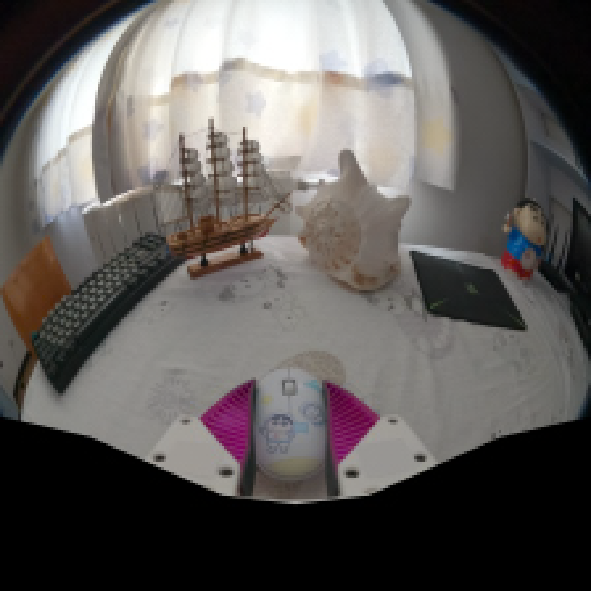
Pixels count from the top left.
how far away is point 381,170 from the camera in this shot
476 mm.

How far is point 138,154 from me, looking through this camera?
474 mm.

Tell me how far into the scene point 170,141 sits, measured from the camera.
461 mm.

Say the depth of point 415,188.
581 mm.

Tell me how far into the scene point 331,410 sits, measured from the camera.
111 mm.

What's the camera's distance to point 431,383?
199 mm.

